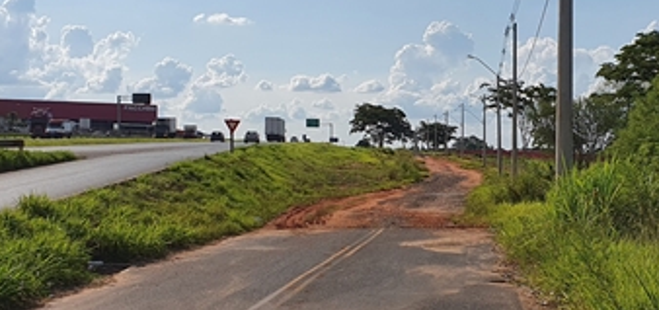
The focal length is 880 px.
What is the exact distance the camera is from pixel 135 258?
17.6 metres

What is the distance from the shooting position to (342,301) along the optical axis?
39.2 ft

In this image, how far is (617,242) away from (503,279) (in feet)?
8.71

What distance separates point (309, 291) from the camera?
12.9 metres

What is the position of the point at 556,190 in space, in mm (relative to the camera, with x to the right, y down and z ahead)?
(4039, 622, 15393)

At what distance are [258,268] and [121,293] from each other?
116 inches

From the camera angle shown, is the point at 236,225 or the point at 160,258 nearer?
the point at 160,258

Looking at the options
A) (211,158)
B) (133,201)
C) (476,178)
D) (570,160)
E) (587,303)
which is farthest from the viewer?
(476,178)

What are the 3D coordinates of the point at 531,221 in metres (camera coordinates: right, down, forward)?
(3.76, 1.24, 16.16)

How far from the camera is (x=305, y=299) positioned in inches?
481

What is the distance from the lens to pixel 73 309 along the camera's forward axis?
40.4 ft

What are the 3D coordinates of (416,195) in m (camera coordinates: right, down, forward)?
(4.00, 1.88, 40.30)

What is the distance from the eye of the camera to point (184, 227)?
21.2m

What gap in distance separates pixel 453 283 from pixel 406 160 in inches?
2469

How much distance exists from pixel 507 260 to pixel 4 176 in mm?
19837

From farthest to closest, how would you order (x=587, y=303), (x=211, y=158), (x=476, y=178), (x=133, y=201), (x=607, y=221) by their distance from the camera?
(x=476, y=178) > (x=211, y=158) > (x=133, y=201) > (x=607, y=221) > (x=587, y=303)

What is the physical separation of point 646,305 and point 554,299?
449 centimetres

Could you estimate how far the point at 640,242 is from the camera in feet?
36.0

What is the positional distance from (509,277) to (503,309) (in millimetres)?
3016

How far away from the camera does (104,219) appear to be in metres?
19.0

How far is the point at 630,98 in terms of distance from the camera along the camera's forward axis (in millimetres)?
43798

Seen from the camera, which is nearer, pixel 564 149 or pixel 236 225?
pixel 564 149

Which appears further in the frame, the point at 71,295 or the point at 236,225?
the point at 236,225
